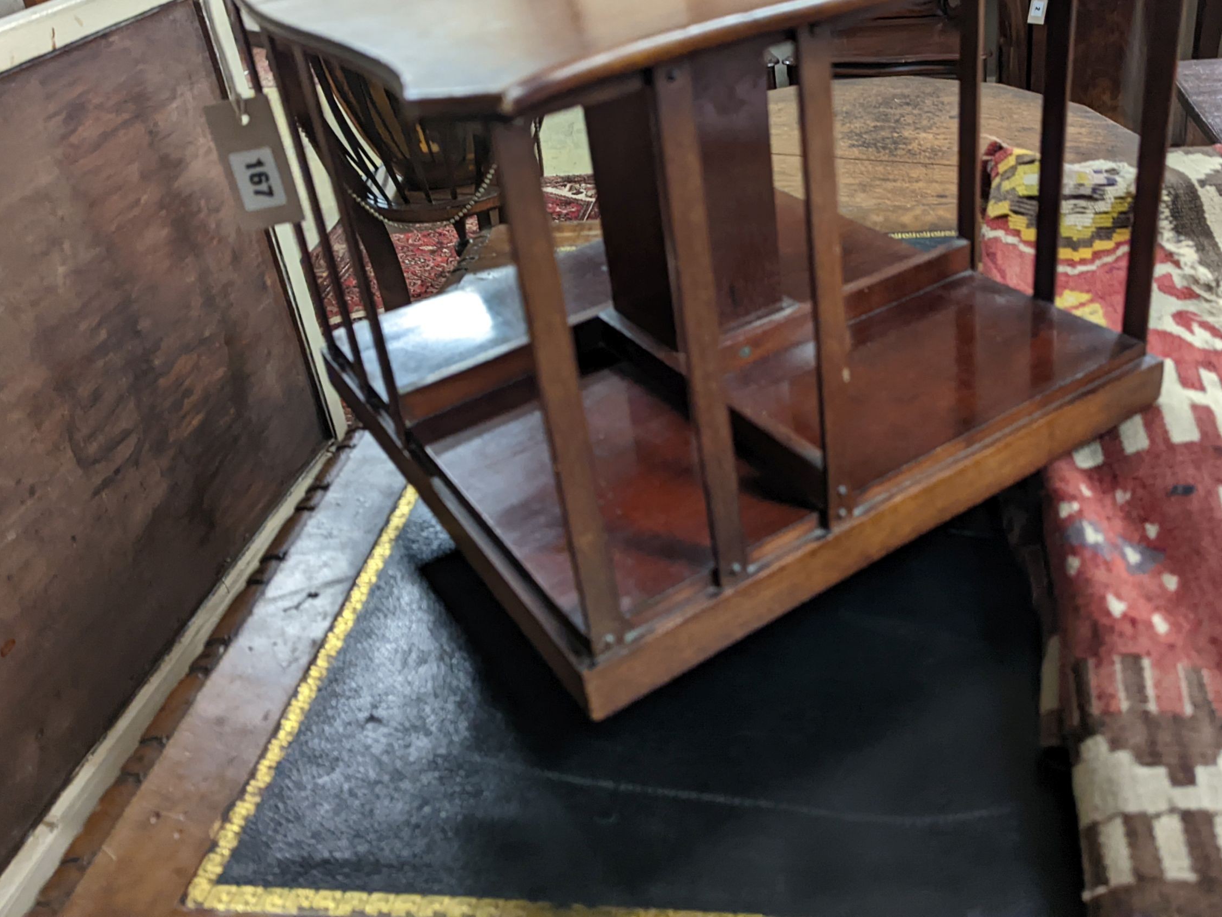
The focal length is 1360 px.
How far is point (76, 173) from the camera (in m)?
1.083
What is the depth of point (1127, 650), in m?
0.813
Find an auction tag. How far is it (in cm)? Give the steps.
Position in the image: (255, 164)
Edge pixels: (227, 102), (280, 223)
Apparent size = sqrt((280 - 227)^2 + (223 - 102)^2) = 132 px
Real size: about 8.1 cm
Distance from the camera = focal length * real size / apparent size = 1360 * 8.1 / 132 = 83.5 cm
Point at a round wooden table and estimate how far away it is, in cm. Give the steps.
Position in the image: (891, 154)
Edge pixels: (469, 247), (1127, 130)
Apparent size = sqrt((1127 - 469)^2 + (247 - 130)^2) = 668 px
Real size: about 81.3 cm
Distance from the camera = focal length * real size / apparent size = 1360 * 81.3 / 668 = 165.5 cm
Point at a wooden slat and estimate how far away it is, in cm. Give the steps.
Position in the image: (556, 382)
Edge pixels: (512, 126), (610, 647)
Apparent size = sqrt((610 - 512)^2 + (647 - 126)^2) = 530 px
Real size: about 23.7 cm
Distance from the camera = focal length * real size / apparent size = 1360 * 23.7 / 530 = 60.8 cm
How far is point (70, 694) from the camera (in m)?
1.043
